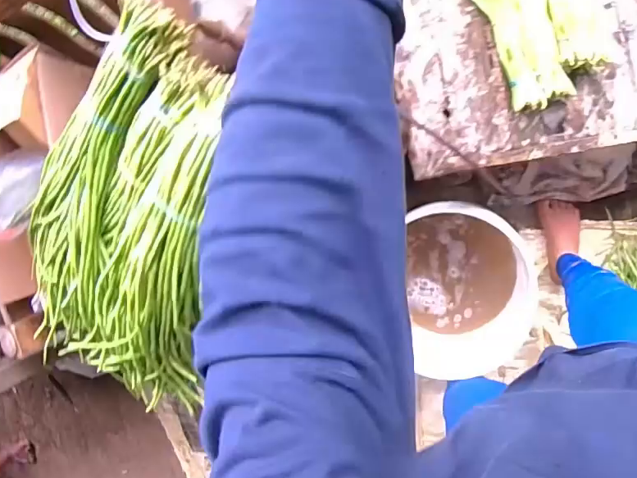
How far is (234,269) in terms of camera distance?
240 millimetres

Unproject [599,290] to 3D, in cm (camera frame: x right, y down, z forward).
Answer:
(44.5, 8.7, 71.0)

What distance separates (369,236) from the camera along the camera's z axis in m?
0.241

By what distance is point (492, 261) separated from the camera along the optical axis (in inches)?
40.83

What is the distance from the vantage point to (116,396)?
5.021ft

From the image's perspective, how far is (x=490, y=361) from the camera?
1.009 m

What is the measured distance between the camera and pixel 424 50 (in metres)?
0.726

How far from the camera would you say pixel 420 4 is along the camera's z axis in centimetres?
72.5

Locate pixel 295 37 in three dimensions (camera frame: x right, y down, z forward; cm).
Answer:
(-1.6, -9.5, 23.1)

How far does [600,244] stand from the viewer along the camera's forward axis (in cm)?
110.5

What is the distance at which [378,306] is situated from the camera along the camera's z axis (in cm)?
24.7

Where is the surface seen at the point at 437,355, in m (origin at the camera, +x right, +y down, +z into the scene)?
(0.257, 0.261, 1.080)
